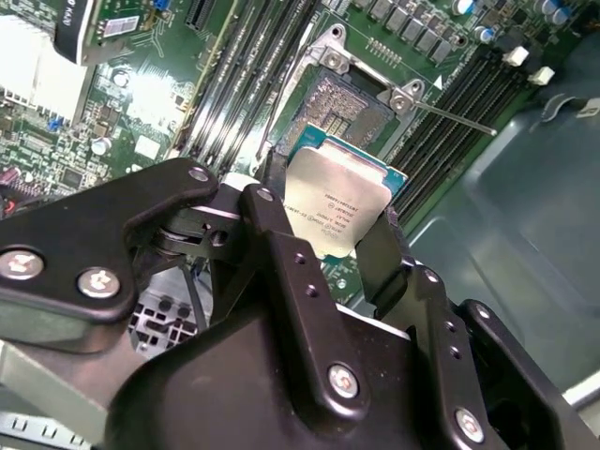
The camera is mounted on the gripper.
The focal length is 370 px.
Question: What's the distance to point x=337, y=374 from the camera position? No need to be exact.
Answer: 6 centimetres

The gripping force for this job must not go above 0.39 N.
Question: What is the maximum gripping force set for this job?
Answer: 0.39 N

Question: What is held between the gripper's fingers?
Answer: A computer processor (CPU)

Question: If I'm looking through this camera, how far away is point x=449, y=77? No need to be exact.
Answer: 21 centimetres

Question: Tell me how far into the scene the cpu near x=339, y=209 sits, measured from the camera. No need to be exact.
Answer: 15 centimetres

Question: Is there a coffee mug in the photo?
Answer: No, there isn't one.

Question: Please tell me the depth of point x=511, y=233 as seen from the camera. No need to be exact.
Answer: 19 centimetres

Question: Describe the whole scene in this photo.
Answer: A black robotic gripper with silver screws holds a square metal-topped processor above a green circuit board. An open socket with a metal lever sits just beyond the processor, with rows of long dark slots on either side. A smooth grey surface is visible on the right.

